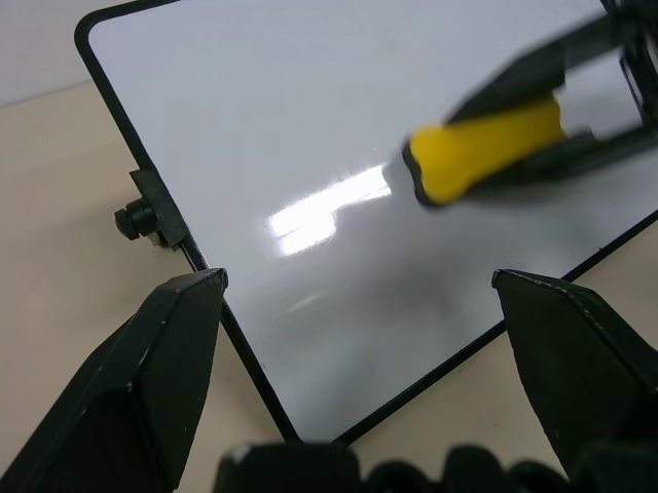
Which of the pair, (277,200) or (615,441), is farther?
(277,200)

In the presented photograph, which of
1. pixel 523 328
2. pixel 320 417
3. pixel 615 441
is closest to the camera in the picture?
pixel 615 441

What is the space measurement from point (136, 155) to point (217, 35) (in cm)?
6.2

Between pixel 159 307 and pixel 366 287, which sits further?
pixel 366 287

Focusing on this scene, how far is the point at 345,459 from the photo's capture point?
0.177ft

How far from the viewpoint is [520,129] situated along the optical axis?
16.5 cm

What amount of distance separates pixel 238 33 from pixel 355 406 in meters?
0.16

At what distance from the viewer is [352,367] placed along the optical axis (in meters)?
0.16

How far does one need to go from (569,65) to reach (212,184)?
0.15 metres

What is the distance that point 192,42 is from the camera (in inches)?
6.51

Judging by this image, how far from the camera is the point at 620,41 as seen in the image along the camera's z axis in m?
0.16

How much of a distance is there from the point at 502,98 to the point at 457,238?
6.1 centimetres

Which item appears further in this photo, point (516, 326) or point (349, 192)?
point (349, 192)

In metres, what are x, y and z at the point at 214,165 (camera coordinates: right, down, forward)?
(-0.045, -0.033, 0.159)

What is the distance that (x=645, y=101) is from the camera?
0.17 m

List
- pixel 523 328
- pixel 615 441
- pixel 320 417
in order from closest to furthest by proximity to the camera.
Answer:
pixel 615 441 < pixel 523 328 < pixel 320 417

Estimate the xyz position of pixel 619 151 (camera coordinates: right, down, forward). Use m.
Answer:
(0.121, -0.041, 0.166)

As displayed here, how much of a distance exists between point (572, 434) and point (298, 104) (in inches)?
5.87

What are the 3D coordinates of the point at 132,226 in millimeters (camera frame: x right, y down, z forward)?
(-69, -8, 142)

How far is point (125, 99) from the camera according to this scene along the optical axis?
15.5 cm

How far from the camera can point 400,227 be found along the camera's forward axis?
6.87 inches

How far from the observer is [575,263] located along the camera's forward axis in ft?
0.64

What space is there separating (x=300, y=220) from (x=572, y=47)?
0.13 meters
